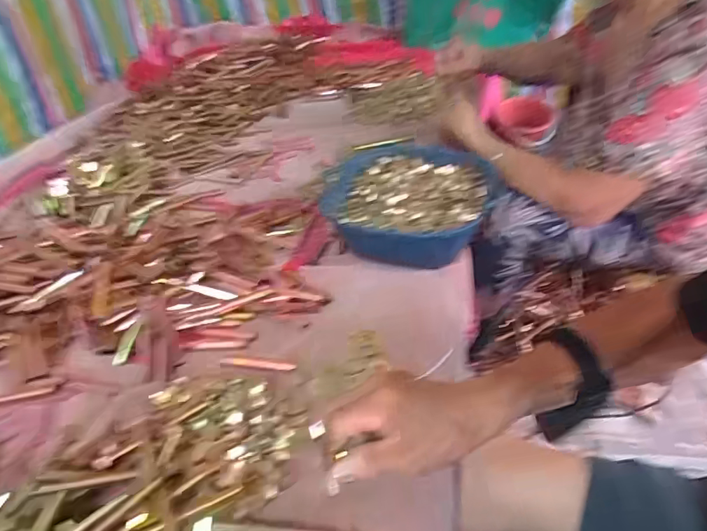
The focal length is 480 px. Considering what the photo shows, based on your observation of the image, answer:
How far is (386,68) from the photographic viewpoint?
122.0 cm

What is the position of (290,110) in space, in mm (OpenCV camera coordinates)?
(-146, -362, 1132)

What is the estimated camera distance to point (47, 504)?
1.246 feet

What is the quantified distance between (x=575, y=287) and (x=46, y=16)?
129.0 cm

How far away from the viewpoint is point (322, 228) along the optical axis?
0.703m

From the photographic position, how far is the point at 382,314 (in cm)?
59.7

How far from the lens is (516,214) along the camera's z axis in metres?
0.734

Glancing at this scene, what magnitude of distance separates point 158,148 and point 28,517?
671 millimetres

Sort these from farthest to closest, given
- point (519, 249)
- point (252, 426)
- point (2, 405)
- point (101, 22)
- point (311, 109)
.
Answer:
point (101, 22), point (311, 109), point (519, 249), point (2, 405), point (252, 426)

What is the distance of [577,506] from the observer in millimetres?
477

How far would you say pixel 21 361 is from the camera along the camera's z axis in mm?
555

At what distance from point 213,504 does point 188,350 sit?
201 mm

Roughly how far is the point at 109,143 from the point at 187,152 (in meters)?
0.138

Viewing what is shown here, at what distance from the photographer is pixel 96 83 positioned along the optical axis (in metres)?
1.230

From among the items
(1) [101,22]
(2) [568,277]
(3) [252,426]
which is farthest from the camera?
(1) [101,22]

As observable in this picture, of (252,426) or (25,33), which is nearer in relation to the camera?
(252,426)

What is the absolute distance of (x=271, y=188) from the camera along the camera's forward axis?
0.836m

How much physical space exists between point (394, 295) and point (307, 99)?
0.711 m

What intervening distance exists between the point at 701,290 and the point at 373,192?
0.414 metres

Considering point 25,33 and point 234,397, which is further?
point 25,33

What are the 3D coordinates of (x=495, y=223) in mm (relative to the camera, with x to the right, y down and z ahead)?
(215, -64, 732)

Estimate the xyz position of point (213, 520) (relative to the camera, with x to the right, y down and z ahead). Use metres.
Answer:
(-0.111, 0.200, 0.382)

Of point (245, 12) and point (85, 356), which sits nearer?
point (85, 356)
